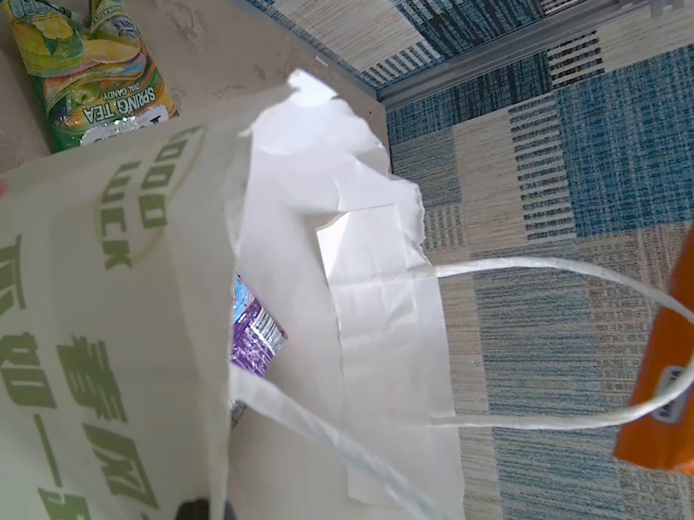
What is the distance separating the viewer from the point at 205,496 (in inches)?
3.22

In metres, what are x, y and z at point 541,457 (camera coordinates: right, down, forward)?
(0.274, 0.279, 0.807)

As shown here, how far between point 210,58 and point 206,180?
47.3 centimetres

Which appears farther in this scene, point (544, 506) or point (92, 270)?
point (544, 506)

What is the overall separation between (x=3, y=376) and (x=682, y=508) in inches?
33.18

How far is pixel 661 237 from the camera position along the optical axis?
76.4cm

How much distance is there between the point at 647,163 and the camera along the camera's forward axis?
0.777 meters

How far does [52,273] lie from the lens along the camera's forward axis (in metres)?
0.096

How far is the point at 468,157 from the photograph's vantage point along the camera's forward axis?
0.889 m

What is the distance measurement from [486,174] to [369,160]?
69.7 cm

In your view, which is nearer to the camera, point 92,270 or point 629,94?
point 92,270

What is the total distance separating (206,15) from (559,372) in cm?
69.0

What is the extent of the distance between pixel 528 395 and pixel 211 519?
810mm

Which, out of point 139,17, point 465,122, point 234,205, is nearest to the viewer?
point 234,205

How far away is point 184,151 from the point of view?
9.5 centimetres

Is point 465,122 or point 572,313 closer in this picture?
point 572,313

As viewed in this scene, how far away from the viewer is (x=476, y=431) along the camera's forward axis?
851 millimetres

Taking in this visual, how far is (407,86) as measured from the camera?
0.916 m

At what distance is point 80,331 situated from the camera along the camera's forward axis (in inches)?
3.62

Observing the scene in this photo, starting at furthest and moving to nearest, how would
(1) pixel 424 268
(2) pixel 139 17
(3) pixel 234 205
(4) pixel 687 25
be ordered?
(4) pixel 687 25 > (2) pixel 139 17 > (1) pixel 424 268 > (3) pixel 234 205

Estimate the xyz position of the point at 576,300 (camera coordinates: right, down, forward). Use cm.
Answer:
(31.5, 5.6, 80.3)

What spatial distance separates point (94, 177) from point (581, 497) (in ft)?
2.784

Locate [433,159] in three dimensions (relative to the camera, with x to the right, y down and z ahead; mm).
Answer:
(140, -171, 917)
